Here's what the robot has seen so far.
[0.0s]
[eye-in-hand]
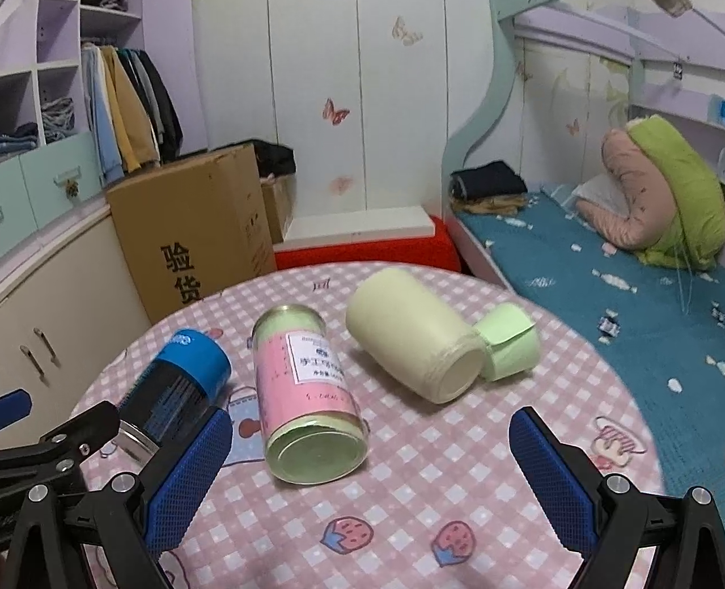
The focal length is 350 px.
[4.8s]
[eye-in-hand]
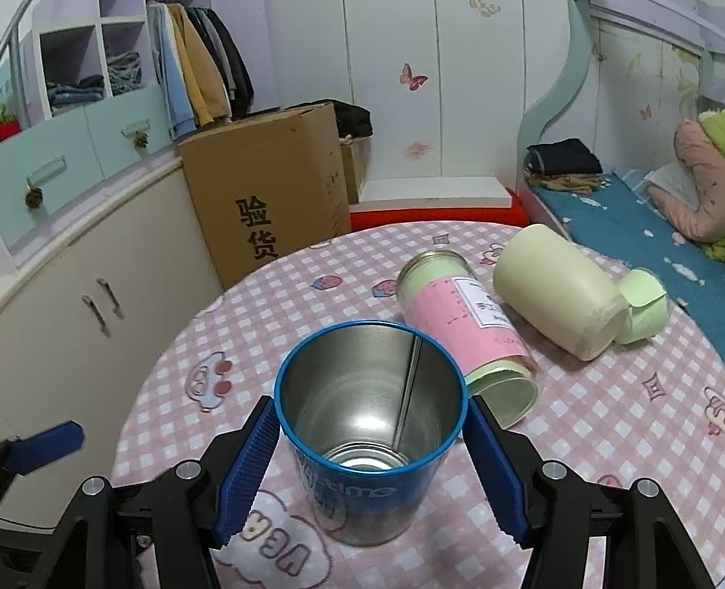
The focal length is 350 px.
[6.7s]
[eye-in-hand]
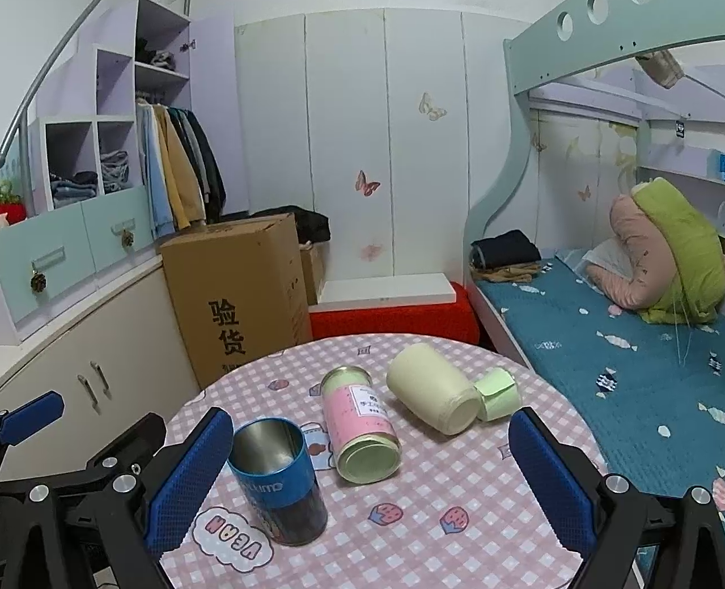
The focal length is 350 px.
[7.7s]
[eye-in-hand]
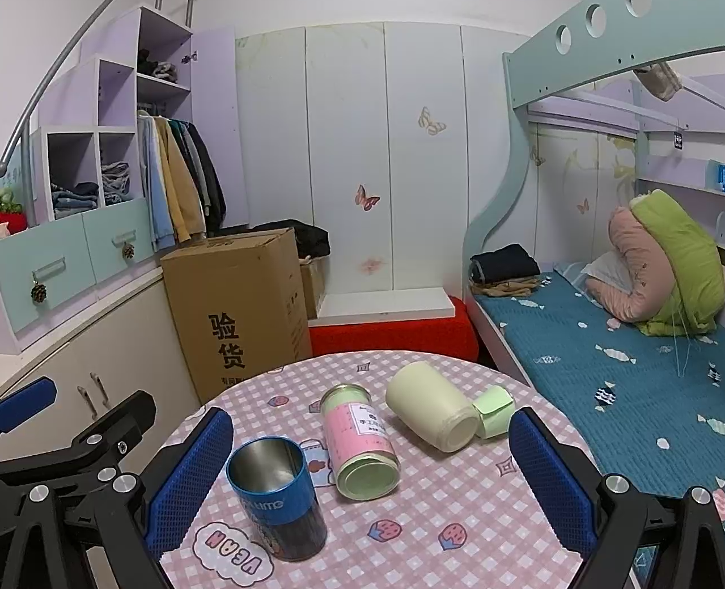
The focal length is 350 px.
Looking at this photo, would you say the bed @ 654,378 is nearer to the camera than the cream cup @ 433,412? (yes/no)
no
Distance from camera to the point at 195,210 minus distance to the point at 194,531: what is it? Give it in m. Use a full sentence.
The offset in depth of the point at 195,210 relative to the point at 194,531 is 1.056 m.
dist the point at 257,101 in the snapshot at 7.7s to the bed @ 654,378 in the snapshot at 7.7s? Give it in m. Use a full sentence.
The distance of the point at 257,101 in the snapshot at 7.7s from the bed @ 654,378 in the snapshot at 7.7s is about 2.094 m.
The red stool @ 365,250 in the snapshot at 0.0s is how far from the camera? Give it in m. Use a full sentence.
The z-distance from the camera to the red stool @ 365,250 in the snapshot at 0.0s is 1.389 m.
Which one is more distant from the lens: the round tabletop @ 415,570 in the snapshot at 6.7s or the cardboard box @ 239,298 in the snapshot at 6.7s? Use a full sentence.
Of the pair the round tabletop @ 415,570 in the snapshot at 6.7s and the cardboard box @ 239,298 in the snapshot at 6.7s, the one farther out is the cardboard box.
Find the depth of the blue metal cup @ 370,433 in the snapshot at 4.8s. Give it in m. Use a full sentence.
The blue metal cup @ 370,433 in the snapshot at 4.8s is at a depth of 0.146 m.
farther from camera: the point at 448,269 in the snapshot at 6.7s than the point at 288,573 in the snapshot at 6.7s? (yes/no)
yes
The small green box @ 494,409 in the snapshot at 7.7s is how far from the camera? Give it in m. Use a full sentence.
From where the picture was taken, the small green box @ 494,409 in the snapshot at 7.7s is about 0.368 m away.
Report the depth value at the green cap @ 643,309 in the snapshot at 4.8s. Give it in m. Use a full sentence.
The distance from the camera to the green cap @ 643,309 in the snapshot at 4.8s is 0.215 m.
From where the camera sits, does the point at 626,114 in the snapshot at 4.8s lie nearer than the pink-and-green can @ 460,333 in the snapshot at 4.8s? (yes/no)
no
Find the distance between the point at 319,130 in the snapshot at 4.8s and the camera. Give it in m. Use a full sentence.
The range from the camera to the point at 319,130 in the snapshot at 4.8s is 0.965 m.
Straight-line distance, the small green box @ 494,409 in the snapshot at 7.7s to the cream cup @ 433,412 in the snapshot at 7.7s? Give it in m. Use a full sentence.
The Euclidean distance from the small green box @ 494,409 in the snapshot at 7.7s to the cream cup @ 433,412 in the snapshot at 7.7s measures 0.073 m.
